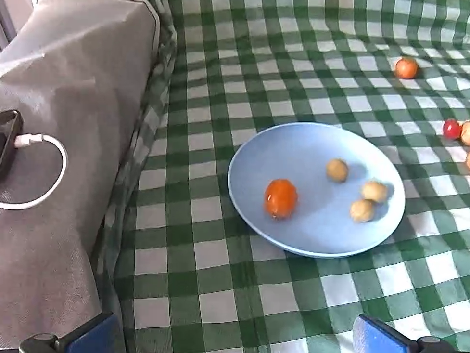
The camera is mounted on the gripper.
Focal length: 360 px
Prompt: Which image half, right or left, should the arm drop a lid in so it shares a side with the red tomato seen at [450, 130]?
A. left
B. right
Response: B

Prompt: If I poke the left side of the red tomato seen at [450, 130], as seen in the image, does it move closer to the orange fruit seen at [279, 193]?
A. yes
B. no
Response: B

